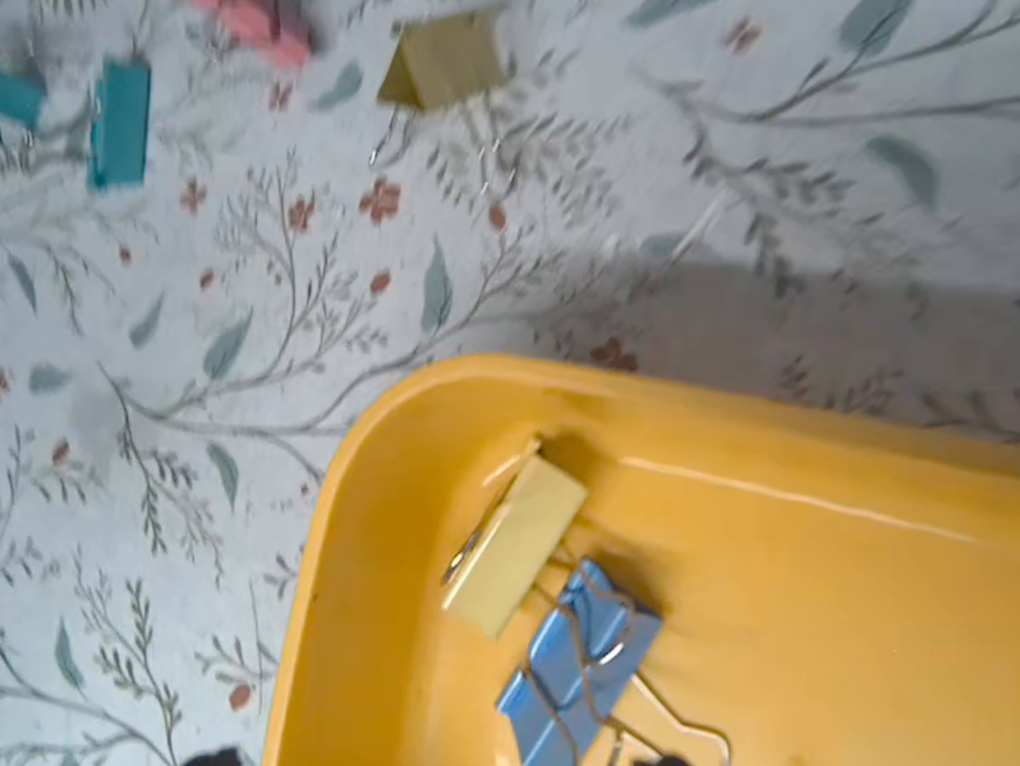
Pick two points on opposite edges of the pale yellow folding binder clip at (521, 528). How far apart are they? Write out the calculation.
True span ≈ 5.0 cm
Edges: (463, 621), (560, 468)
Span in the image = √((560 − 463)² + (621 − 468)²) = 181 px
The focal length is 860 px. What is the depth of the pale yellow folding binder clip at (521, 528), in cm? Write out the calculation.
Distance from the camera = focal length × true span / span in the image = 860 × 5.0 / 181 = 23.8 cm
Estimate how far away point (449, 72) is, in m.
0.276
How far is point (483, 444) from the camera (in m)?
0.264
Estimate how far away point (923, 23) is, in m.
0.246
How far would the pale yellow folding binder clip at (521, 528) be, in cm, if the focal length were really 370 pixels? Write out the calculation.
Distance from the camera = focal length × true span / span in the image = 370 × 5.0 / 181 = 10.2 cm
